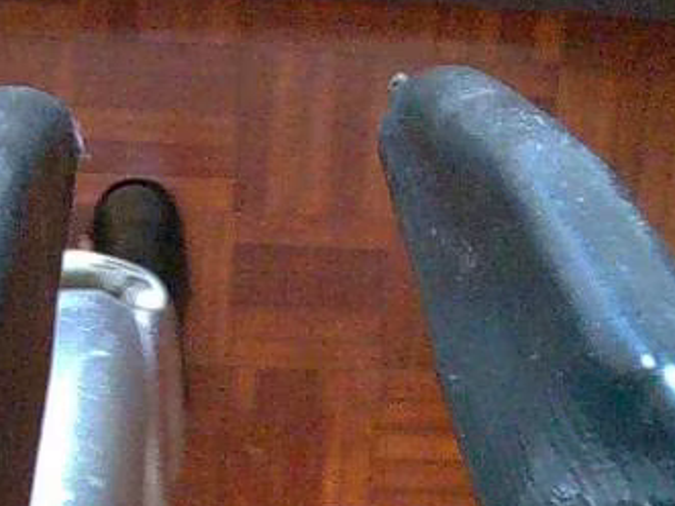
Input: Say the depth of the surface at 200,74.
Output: Approximately 25 inches
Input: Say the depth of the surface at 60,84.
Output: Approximately 24 inches
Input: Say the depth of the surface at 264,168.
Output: Approximately 26 inches
